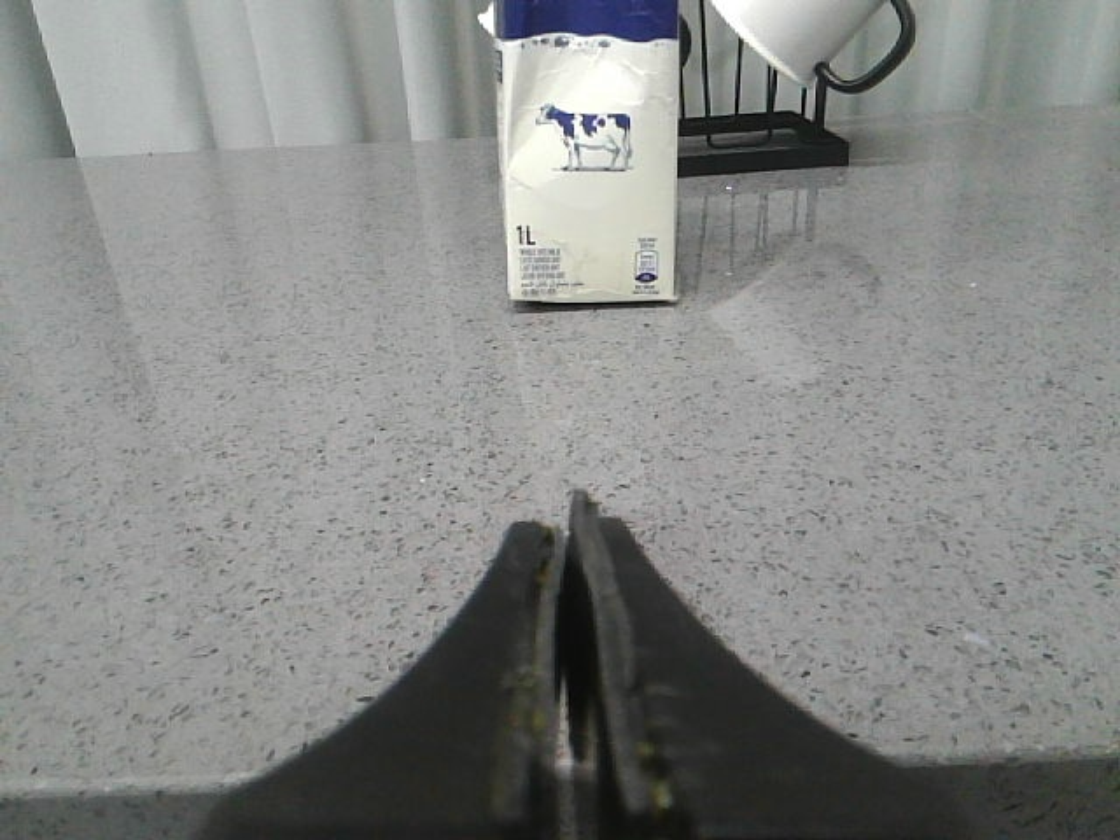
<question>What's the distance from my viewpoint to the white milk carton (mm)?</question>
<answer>342</answer>
